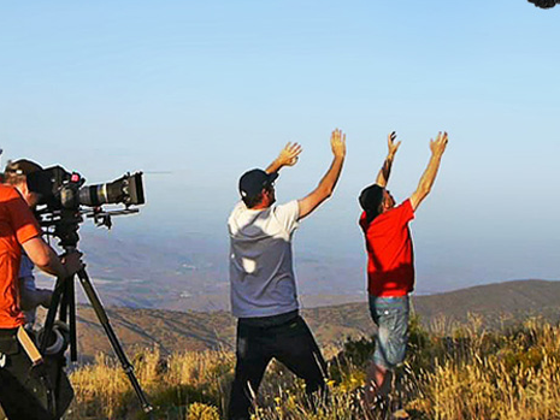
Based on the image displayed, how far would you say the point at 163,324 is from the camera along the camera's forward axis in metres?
47.2

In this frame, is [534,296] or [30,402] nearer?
[30,402]

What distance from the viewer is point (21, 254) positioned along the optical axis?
609cm

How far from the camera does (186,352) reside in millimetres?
16579

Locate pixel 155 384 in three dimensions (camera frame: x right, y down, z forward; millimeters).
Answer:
(-1415, 1988, 11563)

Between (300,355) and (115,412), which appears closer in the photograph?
(300,355)

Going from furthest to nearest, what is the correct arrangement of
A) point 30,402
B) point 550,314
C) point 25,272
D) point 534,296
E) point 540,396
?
point 534,296
point 550,314
point 540,396
point 25,272
point 30,402

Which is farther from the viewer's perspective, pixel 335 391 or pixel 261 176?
pixel 335 391

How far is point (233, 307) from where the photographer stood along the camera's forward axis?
8374 mm

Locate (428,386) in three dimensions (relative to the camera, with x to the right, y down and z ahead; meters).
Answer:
(1.40, 1.67, 9.52)

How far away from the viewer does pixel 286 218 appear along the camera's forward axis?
7.84m

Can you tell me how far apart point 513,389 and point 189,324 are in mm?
41131

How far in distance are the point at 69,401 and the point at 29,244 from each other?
143 centimetres

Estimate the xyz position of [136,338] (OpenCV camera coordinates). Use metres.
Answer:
(-5.70, 5.11, 40.20)

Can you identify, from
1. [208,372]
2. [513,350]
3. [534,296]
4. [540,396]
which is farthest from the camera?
[534,296]

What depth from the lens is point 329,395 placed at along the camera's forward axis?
27.0ft

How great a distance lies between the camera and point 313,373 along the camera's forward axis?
8255 millimetres

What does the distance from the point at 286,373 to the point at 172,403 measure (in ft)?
6.40

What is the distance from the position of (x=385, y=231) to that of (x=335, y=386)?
84.2 inches

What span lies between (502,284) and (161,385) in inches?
1482

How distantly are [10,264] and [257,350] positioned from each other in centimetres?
275

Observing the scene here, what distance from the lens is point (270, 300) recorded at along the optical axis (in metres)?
8.10

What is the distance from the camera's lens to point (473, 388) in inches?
342
